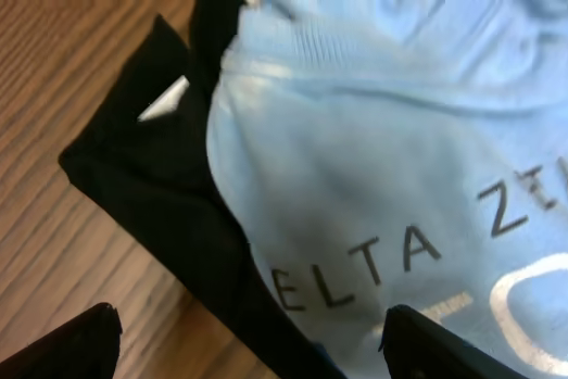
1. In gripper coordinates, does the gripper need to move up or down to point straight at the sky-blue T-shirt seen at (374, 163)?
Move the gripper up.
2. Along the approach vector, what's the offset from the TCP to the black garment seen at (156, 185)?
0.062 meters ahead.
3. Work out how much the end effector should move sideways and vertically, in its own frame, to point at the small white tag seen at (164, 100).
Shift 0.037 meters left and 0.045 meters up.
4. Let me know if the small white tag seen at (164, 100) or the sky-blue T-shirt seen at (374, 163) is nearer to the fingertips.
Closest is the sky-blue T-shirt.
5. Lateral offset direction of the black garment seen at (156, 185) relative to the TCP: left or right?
Confirmed: left.
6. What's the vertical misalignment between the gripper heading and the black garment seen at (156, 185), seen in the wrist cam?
Approximately 0.014 meters up.
